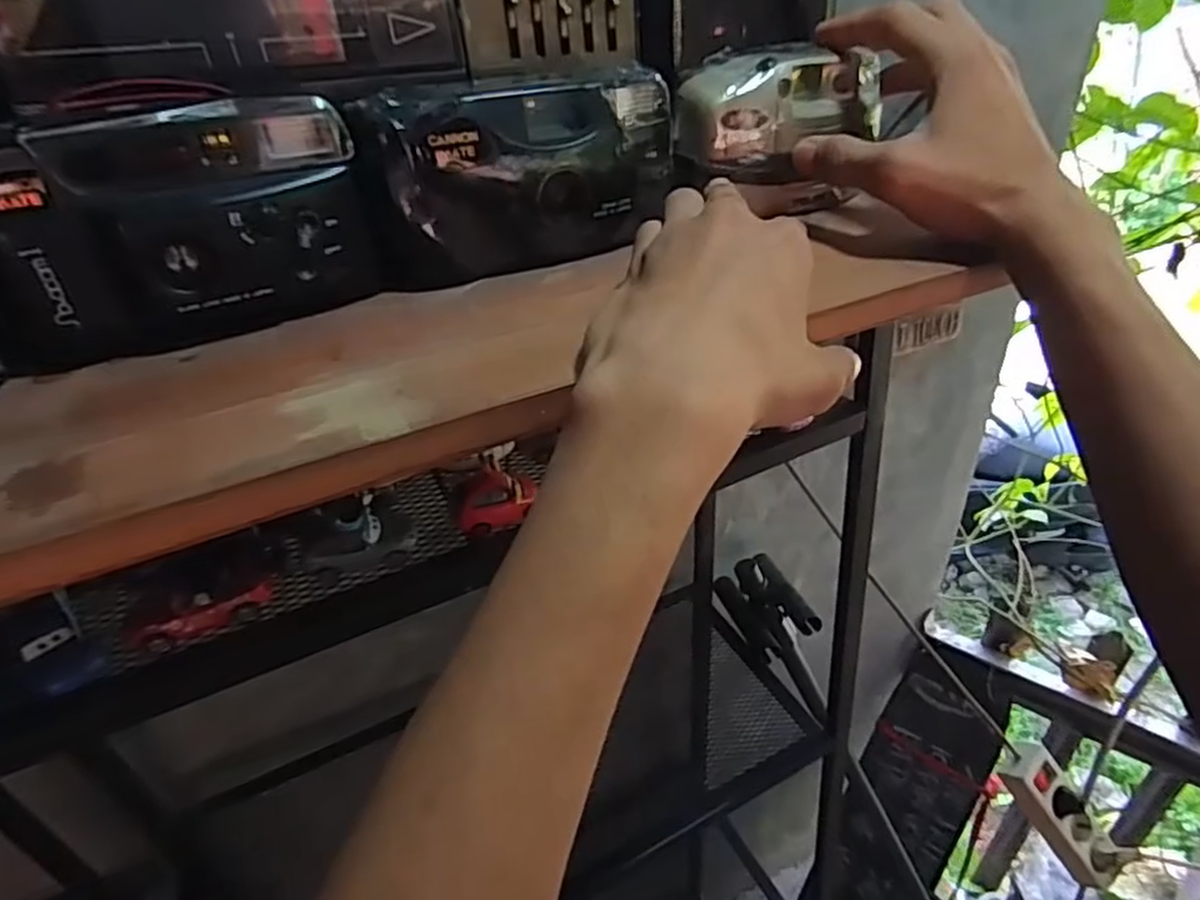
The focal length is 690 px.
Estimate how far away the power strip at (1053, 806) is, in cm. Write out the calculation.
Edges: (1009, 749), (1110, 885)
Real size ≈ 20.3 cm
Size in the image = √((1110 - 1009)² + (885 - 749)²) = 169 px
Depth = focal length × real size / size in the image = 690 × 20.3 / 169 = 82.9 cm
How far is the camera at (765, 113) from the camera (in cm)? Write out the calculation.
Edges: (674, 113), (881, 113)
Real size ≈ 10.2 cm
Size in the image = 881 - 674 = 207 px
Depth = focal length × real size / size in the image = 690 × 10.2 / 207 = 34.0 cm
